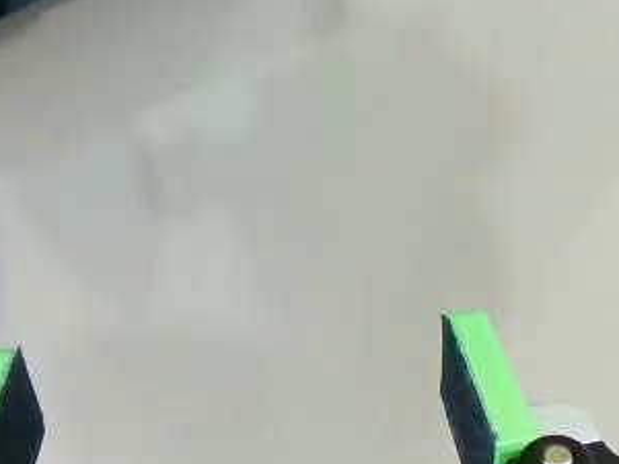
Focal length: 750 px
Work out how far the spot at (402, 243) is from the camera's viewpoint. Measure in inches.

Its depth is about 15.2 in.

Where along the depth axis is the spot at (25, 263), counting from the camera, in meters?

Roughly 0.394 m.

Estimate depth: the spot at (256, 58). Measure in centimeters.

Looks like 36.3 cm.

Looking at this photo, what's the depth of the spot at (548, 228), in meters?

Its depth is about 0.382 m.

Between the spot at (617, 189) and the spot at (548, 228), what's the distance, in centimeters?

Approximately 4.4 cm.

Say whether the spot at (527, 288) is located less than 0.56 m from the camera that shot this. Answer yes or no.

Yes

